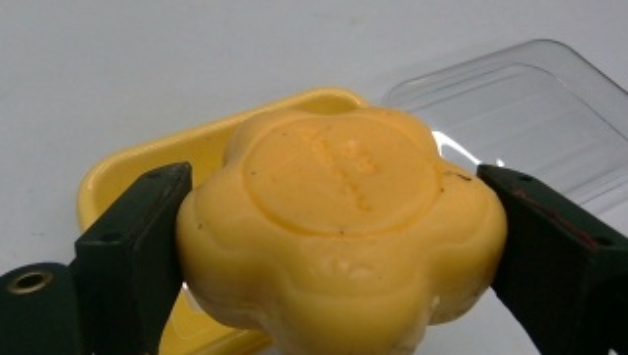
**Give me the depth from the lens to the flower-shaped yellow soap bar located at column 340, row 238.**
68 millimeters

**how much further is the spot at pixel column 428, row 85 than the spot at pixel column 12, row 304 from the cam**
200 millimeters

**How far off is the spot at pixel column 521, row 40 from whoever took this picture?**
290 millimeters

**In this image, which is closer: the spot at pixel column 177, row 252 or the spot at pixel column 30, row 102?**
the spot at pixel column 177, row 252

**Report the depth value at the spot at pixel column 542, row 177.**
227 millimeters

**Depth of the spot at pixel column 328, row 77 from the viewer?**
254 millimeters

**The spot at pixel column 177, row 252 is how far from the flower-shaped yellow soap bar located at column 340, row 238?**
32 millimeters

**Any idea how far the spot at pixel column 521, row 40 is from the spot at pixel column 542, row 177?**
114 millimeters

